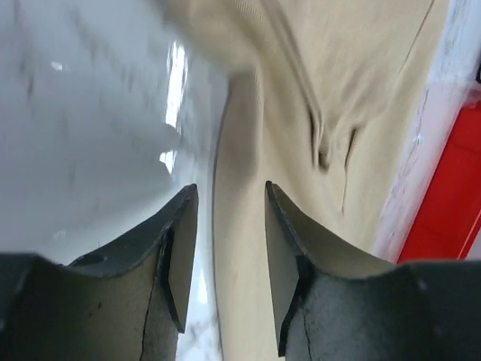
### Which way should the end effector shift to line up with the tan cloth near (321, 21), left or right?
right

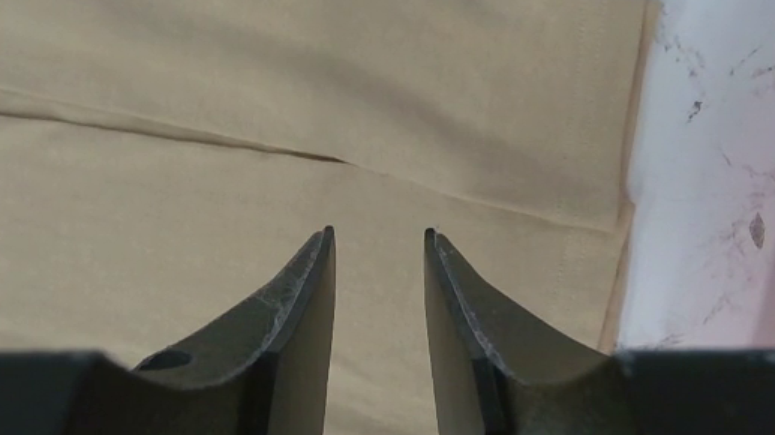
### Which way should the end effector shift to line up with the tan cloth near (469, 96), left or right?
right

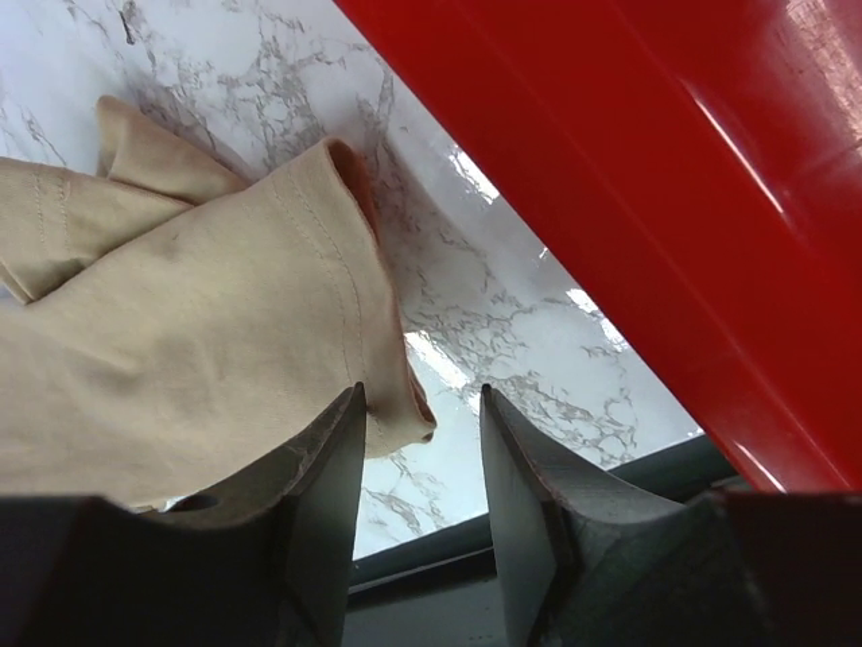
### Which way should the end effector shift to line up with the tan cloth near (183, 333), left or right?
left

